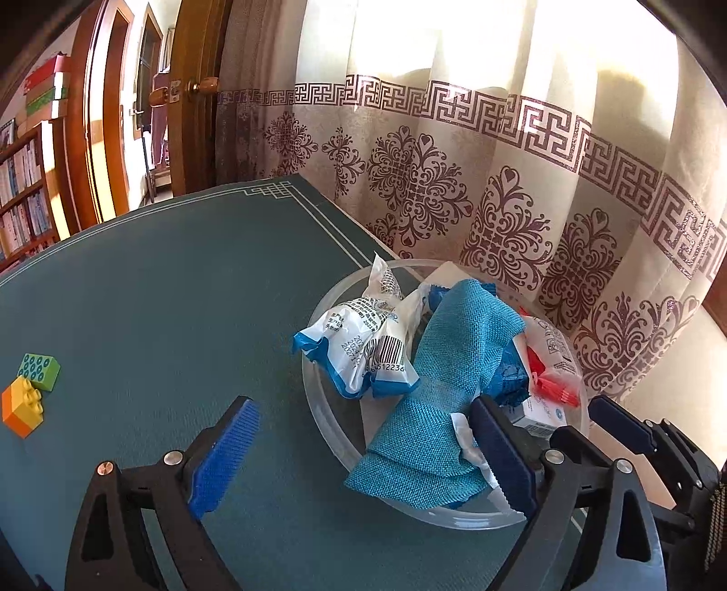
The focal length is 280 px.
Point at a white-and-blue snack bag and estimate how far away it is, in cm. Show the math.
Position in the image: (362, 339)
Edges: (345, 302), (418, 376)
Size in the image = sqrt((418 - 345)^2 + (376 - 302)^2) = 104 px
Actual size ≈ 5.0 cm
Depth = focal length * actual size / size in the image = 280 * 5.0 / 104 = 13.5 cm
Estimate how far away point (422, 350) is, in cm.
13.0
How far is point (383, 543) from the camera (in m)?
0.12
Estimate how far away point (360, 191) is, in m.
0.40
